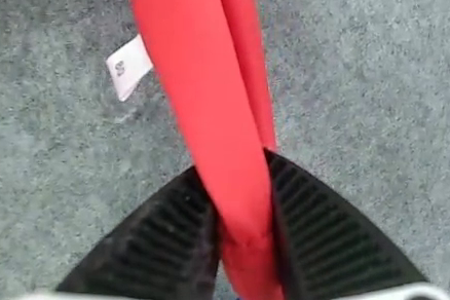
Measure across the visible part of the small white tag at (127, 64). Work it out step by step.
Actual span ≈ 2.0 cm
Endpoints: (116, 50), (139, 80)
Span in pixels = √((139 − 116)² + (80 − 50)²) = 38 px
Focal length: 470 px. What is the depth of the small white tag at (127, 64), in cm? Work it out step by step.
Depth = focal length × actual span ÷ span in pixels = 470 × 2.0 ÷ 38 = 24.7 cm
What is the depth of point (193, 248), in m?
0.10
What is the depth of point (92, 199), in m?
0.26
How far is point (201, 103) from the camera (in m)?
0.11
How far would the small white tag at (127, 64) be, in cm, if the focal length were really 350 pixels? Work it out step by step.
Depth = focal length × actual span ÷ span in pixels = 350 × 2.0 ÷ 38 = 18.4 cm
